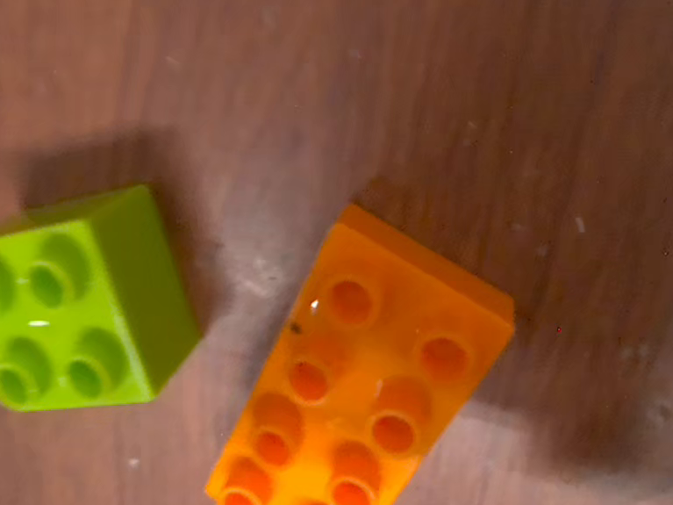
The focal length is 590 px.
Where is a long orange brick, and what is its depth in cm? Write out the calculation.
Position in the image: (363, 393)
Edge pixels: (271, 354), (431, 448)
Apparent span = √((431 - 271)² + (448 - 354)²) = 186 px
Actual span ≈ 3.1 cm
Distance from the camera = focal length × actual span / apparent span = 590 × 3.1 / 186 = 9.8 cm
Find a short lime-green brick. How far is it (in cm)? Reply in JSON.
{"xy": [69, 299], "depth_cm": 9.5}
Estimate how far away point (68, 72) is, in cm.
10.8
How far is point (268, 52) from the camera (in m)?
0.10
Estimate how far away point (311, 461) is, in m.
0.11
